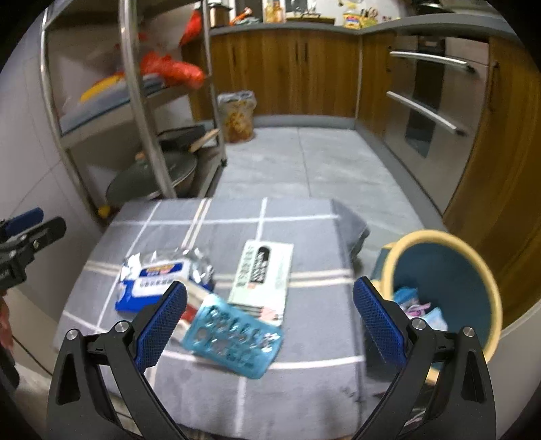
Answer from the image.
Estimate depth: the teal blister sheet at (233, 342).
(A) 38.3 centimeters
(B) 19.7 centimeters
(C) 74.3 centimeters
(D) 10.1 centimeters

B

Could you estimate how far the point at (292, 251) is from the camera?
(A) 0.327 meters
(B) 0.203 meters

A

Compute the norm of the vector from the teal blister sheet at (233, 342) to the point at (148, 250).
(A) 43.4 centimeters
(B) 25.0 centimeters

B

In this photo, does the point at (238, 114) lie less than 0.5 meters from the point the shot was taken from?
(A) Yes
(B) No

B

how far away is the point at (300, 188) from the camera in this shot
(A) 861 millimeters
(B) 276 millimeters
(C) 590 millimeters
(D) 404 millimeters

A

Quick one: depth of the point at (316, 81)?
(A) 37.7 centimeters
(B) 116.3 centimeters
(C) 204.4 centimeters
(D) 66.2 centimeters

B

